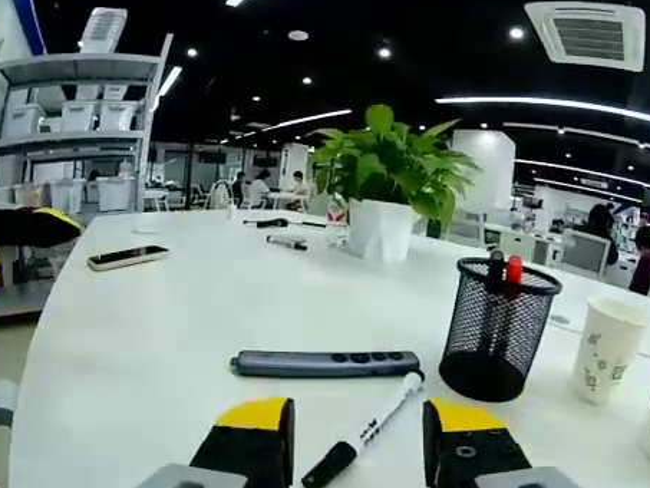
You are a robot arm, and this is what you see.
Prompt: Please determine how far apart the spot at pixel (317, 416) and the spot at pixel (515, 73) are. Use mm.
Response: I'd say 4099 millimetres.

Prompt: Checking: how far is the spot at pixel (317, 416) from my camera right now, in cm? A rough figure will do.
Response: Maybe 17 centimetres.

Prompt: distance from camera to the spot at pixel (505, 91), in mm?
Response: It's about 3283 millimetres away.

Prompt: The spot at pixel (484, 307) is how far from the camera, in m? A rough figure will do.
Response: Estimated at 0.19 metres.

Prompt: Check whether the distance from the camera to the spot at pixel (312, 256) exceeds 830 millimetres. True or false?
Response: False.

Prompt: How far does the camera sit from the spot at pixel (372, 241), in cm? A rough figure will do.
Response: It's 65 centimetres away.

